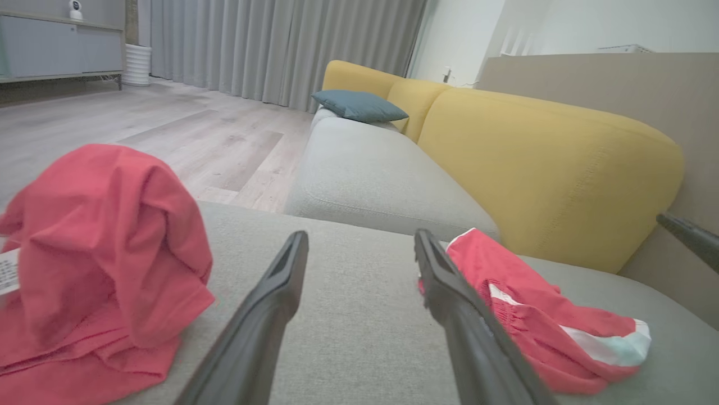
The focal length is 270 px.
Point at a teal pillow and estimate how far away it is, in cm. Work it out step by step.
Position in the image: (358, 106)
Endpoints: (311, 95), (407, 117)
Size in the image = √((407 − 311)² + (117 − 95)²) = 98 px
Actual size ≈ 64.0 cm
Depth = focal length × actual size / size in the image = 270 × 64.0 / 98 = 176.3 cm
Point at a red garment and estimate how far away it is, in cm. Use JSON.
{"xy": [101, 223], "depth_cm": 16.0}
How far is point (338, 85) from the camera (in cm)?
258.8
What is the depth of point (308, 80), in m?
3.33
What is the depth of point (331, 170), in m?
0.74
